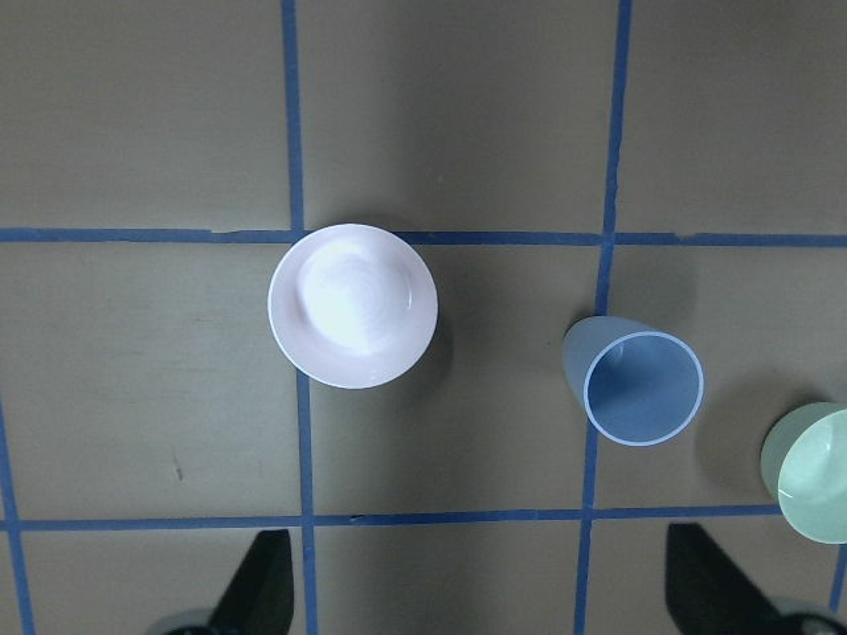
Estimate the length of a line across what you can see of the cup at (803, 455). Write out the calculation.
True size ≈ 10.7 cm
Edge pixels: (803, 406), (803, 533)
Size in the image = 533 - 406 = 127 px
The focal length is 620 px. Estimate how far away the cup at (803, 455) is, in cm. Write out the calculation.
Depth = focal length * true size / size in the image = 620 * 10.7 / 127 = 52.2 cm
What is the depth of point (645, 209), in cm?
49.2
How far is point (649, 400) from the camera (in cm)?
46.5
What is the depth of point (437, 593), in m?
0.56
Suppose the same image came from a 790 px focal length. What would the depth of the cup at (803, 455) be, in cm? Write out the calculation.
Depth = focal length * true size / size in the image = 790 * 10.7 / 127 = 66.6 cm
